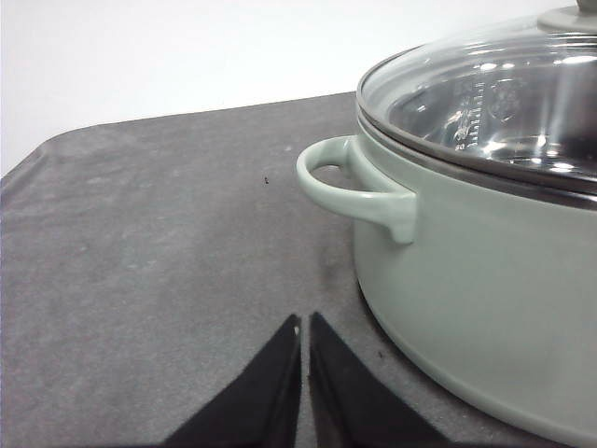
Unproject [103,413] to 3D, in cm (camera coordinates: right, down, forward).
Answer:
(-12.1, 11.1, 24.8)

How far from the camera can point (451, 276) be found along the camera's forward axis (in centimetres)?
17.5

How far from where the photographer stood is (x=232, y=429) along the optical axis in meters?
0.072

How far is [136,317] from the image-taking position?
12.30 inches

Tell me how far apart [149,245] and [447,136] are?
10.79 inches

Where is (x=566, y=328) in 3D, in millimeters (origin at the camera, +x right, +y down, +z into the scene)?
(90, 37, 149)

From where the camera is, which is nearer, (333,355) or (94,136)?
(333,355)

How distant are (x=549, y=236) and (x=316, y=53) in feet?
2.031

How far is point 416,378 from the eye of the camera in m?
0.245

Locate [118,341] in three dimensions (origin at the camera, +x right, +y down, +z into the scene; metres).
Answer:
(-0.132, 0.082, 0.295)

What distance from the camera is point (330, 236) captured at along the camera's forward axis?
1.223 ft

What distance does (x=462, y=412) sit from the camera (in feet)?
0.738

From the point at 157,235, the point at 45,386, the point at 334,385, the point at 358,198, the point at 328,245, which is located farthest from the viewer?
the point at 157,235

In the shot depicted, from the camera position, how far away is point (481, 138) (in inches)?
12.61

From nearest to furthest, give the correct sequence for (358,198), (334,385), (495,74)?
(334,385) < (358,198) < (495,74)

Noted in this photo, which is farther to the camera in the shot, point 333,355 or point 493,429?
point 493,429

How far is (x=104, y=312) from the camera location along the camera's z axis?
0.321 meters

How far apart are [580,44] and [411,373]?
251 millimetres

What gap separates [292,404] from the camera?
0.101 metres

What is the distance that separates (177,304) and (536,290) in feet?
0.822

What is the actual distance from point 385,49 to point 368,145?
556 millimetres

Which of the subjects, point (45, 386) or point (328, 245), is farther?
point (328, 245)

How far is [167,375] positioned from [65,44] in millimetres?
607
